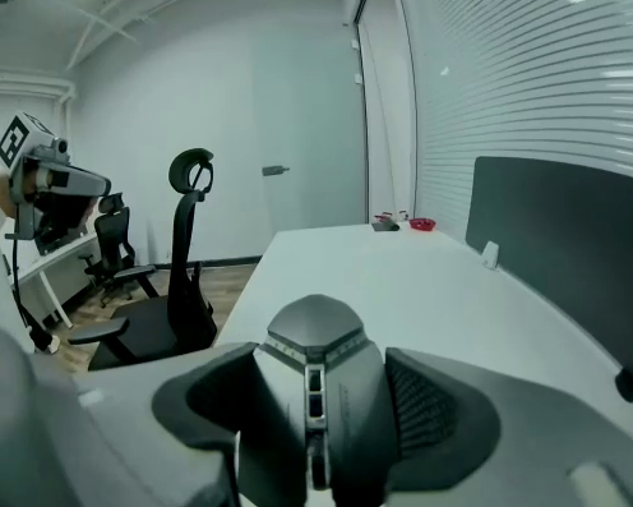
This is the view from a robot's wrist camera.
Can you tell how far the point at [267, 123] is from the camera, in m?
1.434 m

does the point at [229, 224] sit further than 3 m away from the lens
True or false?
false

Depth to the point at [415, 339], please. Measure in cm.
24.3 cm

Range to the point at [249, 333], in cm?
28.5 cm

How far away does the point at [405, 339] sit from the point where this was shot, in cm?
24.6 cm

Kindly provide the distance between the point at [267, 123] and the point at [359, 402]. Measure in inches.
73.0 in

